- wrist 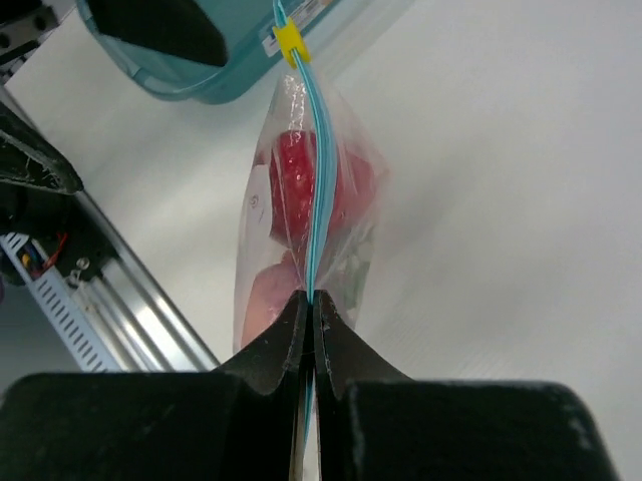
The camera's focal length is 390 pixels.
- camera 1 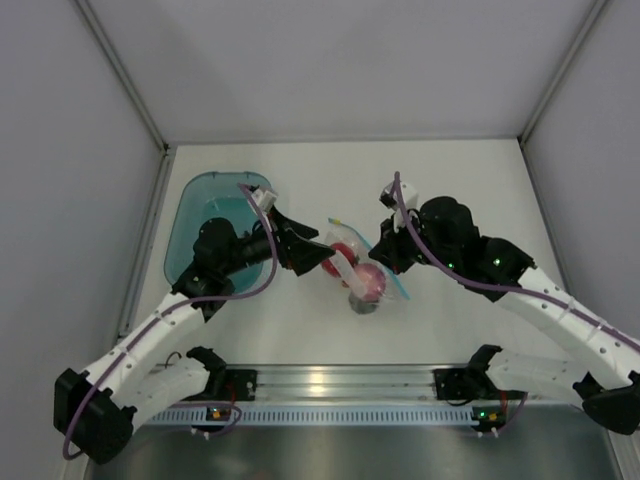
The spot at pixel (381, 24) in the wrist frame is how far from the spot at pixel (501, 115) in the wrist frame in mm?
169 mm

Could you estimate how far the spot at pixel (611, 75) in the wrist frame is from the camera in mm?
372 mm

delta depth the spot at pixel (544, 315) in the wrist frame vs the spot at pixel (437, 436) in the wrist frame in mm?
320 mm

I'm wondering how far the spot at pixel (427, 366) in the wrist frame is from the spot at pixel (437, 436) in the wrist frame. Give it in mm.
362 mm

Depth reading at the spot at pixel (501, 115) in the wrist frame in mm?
389 mm

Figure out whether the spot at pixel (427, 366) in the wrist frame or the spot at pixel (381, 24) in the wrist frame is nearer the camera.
the spot at pixel (427, 366) in the wrist frame

